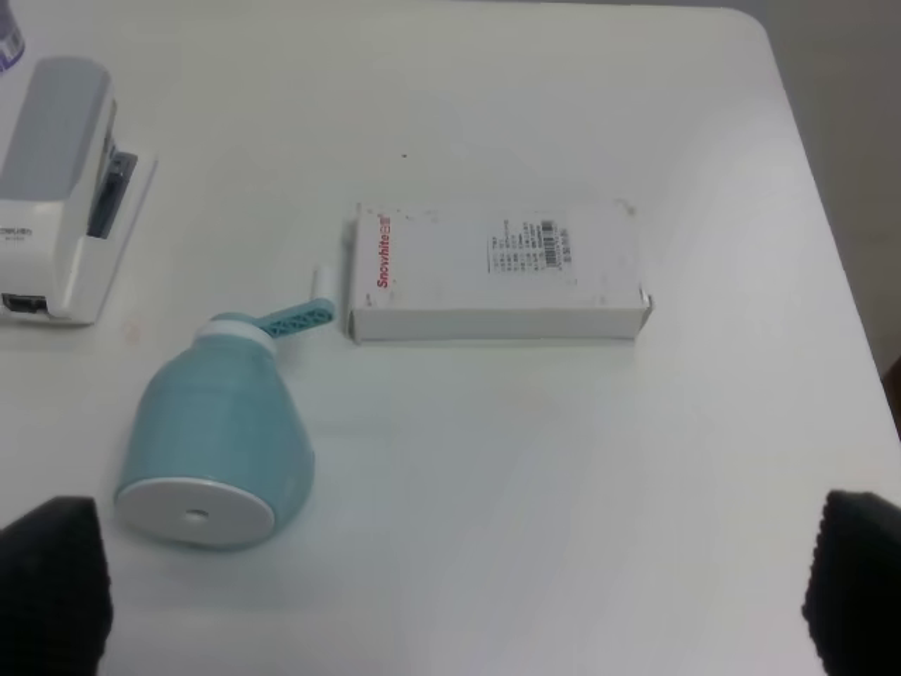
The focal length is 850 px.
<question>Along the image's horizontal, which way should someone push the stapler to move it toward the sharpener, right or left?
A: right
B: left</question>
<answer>A</answer>
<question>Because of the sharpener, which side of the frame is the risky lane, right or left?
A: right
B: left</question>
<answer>B</answer>
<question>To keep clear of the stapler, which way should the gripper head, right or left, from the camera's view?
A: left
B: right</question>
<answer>B</answer>
